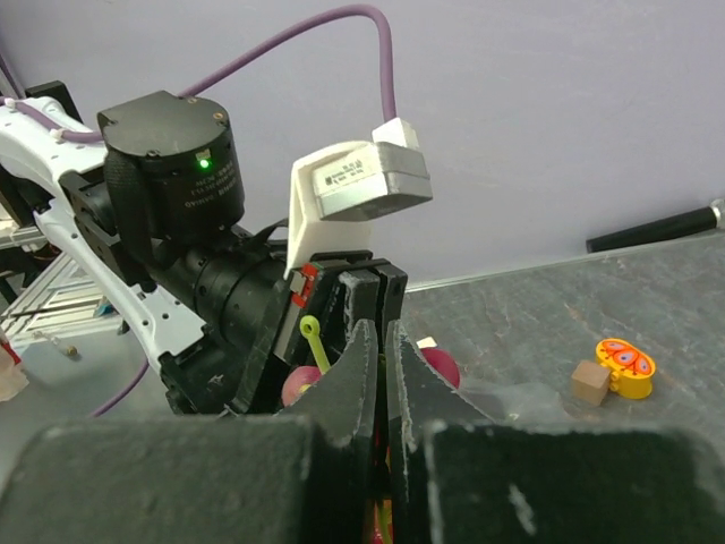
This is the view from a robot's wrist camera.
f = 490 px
Checking the point at x=589, y=280 against the point at x=136, y=261, the farther from the camera turns out to be the point at x=589, y=280.
Going straight from the point at x=87, y=340 to the point at x=136, y=261 covers 59.9 centimeters.
The point at x=587, y=238 appears at a camera distance of 76.6 centimeters.
The estimated distance from the point at x=449, y=144 to the point at x=587, y=238 is 28.5 centimeters.
The front-to-back separation from the point at x=449, y=144 back to the point at x=87, y=340 is 12.1 centimeters.
From where the picture was taken, the point at x=468, y=343 is about 60.8 centimeters away.
The depth of the point at x=625, y=121 is 65.2 centimeters.
The point at x=589, y=280 lies at a distance from the point at x=468, y=343 of about 20.1 centimeters.
